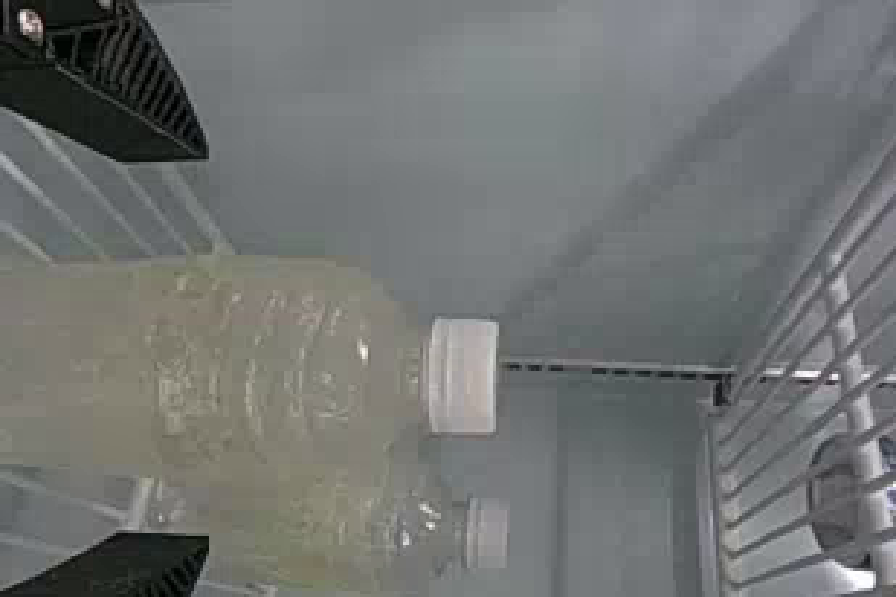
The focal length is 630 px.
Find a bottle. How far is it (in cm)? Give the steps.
Pixel: (166, 369)
Endpoints: (205, 256), (205, 470)
Size in the image = 470 - 256 = 214 px
Physical size ≈ 5.3 cm
Depth = focal length · physical size / size in the image = 630 · 5.3 / 214 = 15.6 cm
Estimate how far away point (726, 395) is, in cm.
39.1
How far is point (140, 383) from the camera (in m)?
0.147
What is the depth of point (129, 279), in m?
0.156
